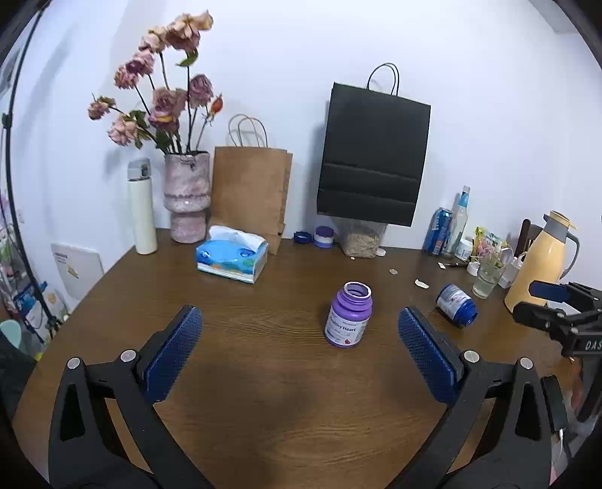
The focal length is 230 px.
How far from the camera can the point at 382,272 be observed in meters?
0.585

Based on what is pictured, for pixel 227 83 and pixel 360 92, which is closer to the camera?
pixel 360 92

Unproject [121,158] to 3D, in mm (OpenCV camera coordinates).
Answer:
(-582, -264, 556)

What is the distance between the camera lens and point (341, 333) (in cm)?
33.1

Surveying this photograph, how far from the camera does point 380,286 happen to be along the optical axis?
1.707 feet

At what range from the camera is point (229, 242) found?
482 mm

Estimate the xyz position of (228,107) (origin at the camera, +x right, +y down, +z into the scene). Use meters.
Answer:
(-0.192, -0.360, 0.536)

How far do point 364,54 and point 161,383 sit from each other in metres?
0.754

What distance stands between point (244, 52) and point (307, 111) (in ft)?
0.846

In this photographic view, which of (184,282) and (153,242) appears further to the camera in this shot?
(153,242)

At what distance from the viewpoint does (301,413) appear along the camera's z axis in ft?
0.754

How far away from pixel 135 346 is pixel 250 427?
21.3cm

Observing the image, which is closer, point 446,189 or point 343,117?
point 343,117

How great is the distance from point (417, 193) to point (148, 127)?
2.276ft

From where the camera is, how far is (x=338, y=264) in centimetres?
59.5

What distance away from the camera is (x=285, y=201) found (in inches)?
23.83

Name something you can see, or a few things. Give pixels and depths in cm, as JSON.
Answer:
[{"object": "table", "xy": [263, 395], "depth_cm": 24.9}, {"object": "brown bag", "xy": [250, 188], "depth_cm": 56.7}, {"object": "tissue box", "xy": [231, 256], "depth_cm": 45.7}, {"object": "black bag", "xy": [373, 158], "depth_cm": 50.2}]

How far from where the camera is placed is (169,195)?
51.2 cm
